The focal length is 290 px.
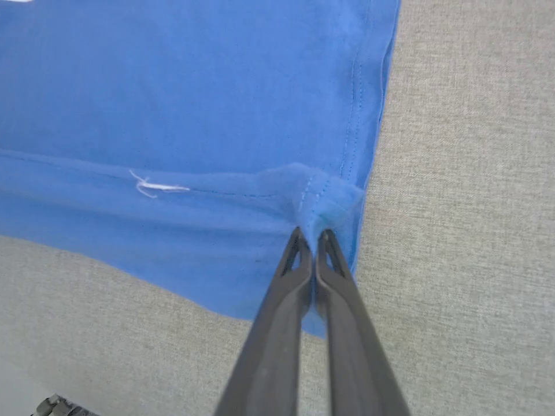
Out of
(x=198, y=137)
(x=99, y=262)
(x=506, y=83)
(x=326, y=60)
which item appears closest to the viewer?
(x=506, y=83)

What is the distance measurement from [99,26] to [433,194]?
0.280m

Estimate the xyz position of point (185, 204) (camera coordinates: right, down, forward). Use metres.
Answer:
(-0.054, -0.002, 0.175)

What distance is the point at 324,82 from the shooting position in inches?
6.48

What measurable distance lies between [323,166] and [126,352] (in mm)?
177

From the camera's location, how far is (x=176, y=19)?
215 mm

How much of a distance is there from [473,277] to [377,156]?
7.6cm

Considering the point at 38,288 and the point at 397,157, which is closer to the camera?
the point at 397,157

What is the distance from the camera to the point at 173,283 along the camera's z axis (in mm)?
183

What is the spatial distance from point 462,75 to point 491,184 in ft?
0.199

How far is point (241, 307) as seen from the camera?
0.539 ft

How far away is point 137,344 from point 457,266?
197 mm

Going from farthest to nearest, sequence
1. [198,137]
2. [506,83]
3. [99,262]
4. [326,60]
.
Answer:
1. [99,262]
2. [198,137]
3. [326,60]
4. [506,83]

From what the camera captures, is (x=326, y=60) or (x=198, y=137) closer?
(x=326, y=60)

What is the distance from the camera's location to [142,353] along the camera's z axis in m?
0.189

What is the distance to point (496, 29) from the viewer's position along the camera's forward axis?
140mm

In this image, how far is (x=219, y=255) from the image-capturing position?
6.65 inches

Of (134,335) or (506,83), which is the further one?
(134,335)

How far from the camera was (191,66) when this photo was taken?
0.657 ft

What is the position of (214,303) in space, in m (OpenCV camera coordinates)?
(-0.037, 0.056, 0.172)

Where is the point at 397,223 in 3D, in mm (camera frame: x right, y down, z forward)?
(62, 8, 142)

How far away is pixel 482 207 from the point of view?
0.427 feet

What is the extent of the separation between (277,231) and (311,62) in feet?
0.344
